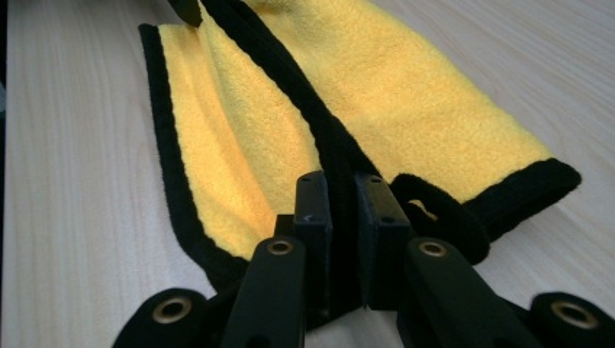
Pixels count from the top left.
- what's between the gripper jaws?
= black edging of the yellow cloth
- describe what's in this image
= A black gripper is pinching the black edge of a yellow cloth on a light wood-grain table.
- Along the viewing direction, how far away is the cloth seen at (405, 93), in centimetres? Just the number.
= 15.7
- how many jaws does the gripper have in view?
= There are two jaws.
